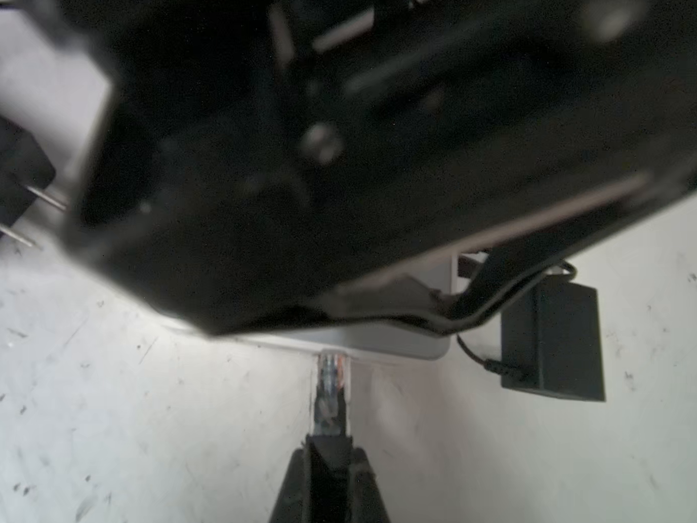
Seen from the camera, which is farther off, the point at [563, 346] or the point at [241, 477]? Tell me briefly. The point at [563, 346], I'd say.
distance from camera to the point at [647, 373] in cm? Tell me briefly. Estimated at 22.2 centimetres.
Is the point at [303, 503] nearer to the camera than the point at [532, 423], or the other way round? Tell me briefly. It looks like the point at [303, 503] is nearer.
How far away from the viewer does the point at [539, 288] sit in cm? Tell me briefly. Close to 15.9 centimetres.
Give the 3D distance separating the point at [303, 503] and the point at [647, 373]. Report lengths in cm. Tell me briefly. Approximately 24.6 centimetres.
